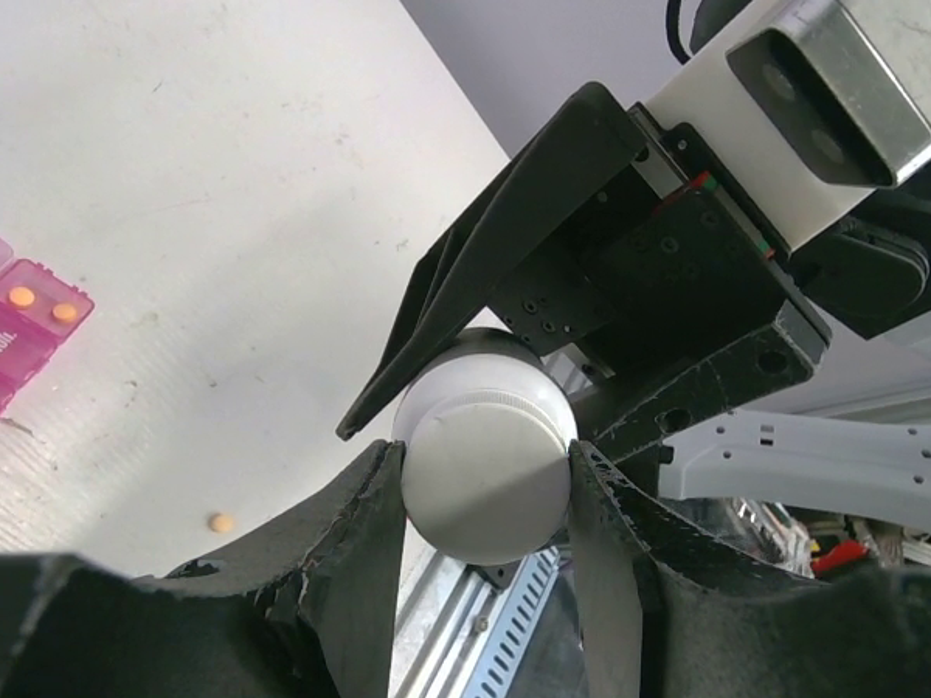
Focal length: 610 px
Q1. How far does the hand have to reach forward to get level with the pink organiser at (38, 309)? Answer in a sentence.
A1. Moving straight along its axis, the tool tip reaches the level of the pink organiser after 5.1 inches.

Q2. How far apart sideways are the gripper tips and the pink organiser, and in what direction? Answer in a sentence.
A2. Taken left-right from the claw, the pink organiser is located 8.7 inches to the left.

